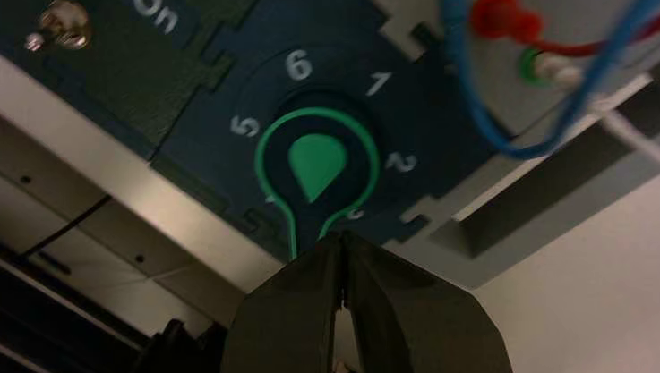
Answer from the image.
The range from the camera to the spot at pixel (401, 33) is 12.5 cm.
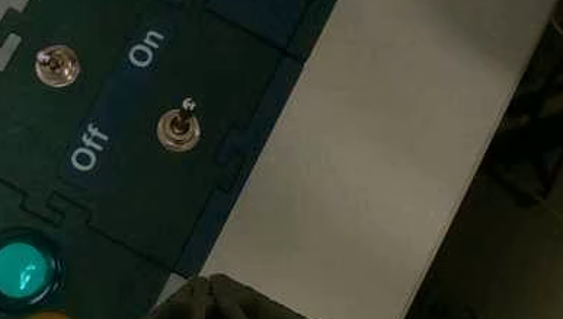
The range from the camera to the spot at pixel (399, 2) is 38.3 cm.
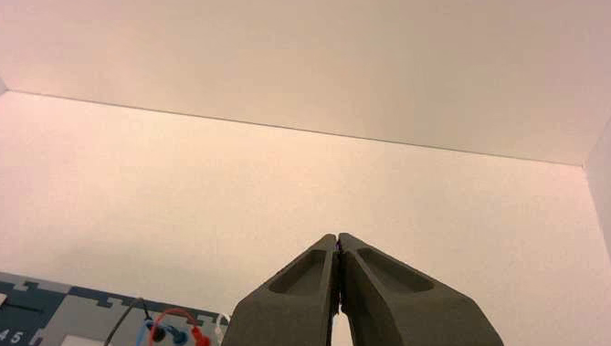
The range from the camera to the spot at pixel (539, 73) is 53.0 cm.
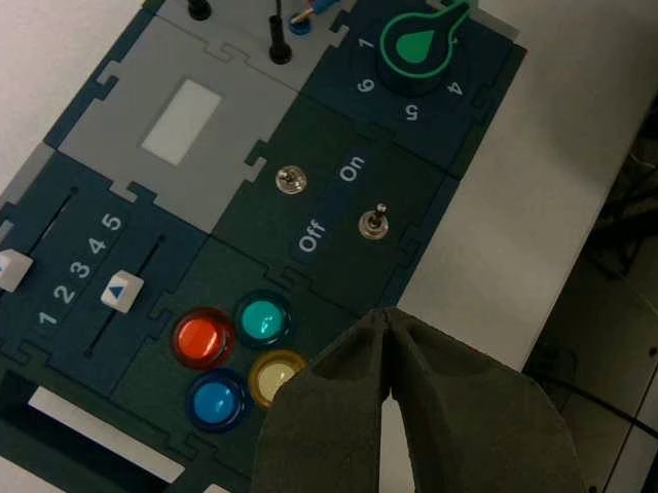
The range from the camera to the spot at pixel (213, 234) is 25.4 cm.
